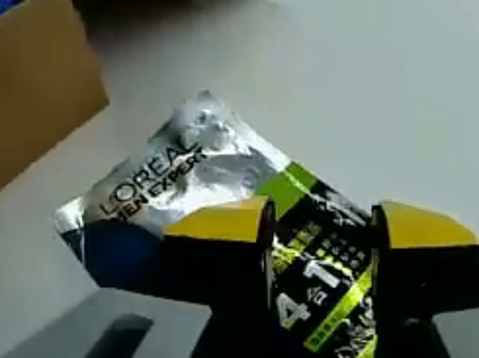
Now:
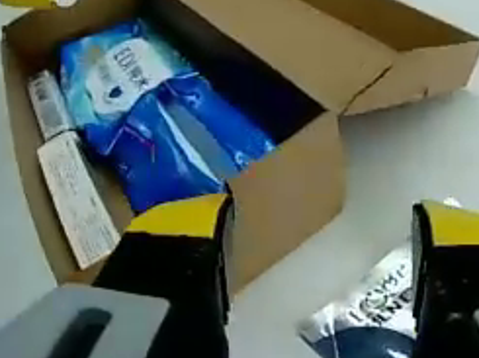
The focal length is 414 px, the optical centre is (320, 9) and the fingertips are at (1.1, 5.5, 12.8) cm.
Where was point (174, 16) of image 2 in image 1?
out of view
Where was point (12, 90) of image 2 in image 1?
out of view
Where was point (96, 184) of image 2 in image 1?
out of view
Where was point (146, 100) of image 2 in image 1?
out of view
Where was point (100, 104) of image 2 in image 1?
out of view
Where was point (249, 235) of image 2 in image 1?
out of view
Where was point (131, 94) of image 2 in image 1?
out of view
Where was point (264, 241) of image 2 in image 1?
[16, 124]
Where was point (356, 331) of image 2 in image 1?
[104, 225]
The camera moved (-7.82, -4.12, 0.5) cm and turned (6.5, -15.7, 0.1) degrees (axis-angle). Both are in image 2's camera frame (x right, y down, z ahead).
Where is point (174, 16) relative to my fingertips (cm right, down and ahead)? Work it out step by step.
Same point in image 1: out of view, so can't triangulate
Depth by eye ≈ 32.6 cm
Right of the camera ≈ -12.0 cm
Down from the camera ≈ 0.6 cm
From the fingertips = (right, down, depth) - fingertips = (-12.0, 0.6, 32.6) - (1.1, 5.5, 12.8) = (-13.1, -4.9, 19.8) cm
Between the fingers? no
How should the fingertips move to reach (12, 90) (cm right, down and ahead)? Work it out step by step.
Same point in image 1: out of view, so can't triangulate
Depth by eye ≈ 23.9 cm
Right of the camera ≈ -22.7 cm
Down from the camera ≈ 6.0 cm
From the fingertips = (right, down, depth) - fingertips = (-22.7, 6.0, 23.9) - (1.1, 5.5, 12.8) = (-23.8, 0.5, 11.1) cm
Between the fingers? no
